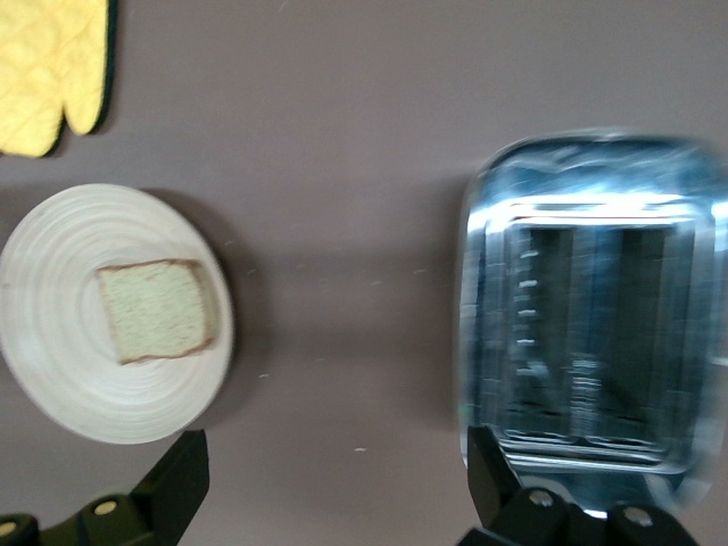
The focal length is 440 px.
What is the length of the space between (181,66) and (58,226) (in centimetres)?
23.2

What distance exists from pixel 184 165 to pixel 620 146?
435 mm

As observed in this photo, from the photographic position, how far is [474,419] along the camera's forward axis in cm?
29.8

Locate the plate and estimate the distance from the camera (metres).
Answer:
[57, 286], 0.529 metres

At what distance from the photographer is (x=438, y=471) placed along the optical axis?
49.0 cm

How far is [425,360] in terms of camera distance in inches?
18.73

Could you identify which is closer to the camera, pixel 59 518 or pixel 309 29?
pixel 309 29

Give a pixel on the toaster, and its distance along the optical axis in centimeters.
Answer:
(592, 330), 27.6 centimeters

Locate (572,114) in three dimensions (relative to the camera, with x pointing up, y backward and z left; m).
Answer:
(0.153, -0.418, -0.197)

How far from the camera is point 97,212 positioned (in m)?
0.495

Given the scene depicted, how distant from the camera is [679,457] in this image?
274mm

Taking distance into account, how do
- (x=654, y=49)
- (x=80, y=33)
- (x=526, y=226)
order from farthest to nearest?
1. (x=80, y=33)
2. (x=654, y=49)
3. (x=526, y=226)

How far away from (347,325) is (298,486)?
0.210 meters

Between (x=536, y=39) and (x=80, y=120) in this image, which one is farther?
(x=80, y=120)

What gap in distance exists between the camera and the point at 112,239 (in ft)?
1.668

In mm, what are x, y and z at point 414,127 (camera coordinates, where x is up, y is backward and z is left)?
(149, -447, -49)

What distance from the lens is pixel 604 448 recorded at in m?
0.284

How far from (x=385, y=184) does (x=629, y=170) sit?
0.248 m

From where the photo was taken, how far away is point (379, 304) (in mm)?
478
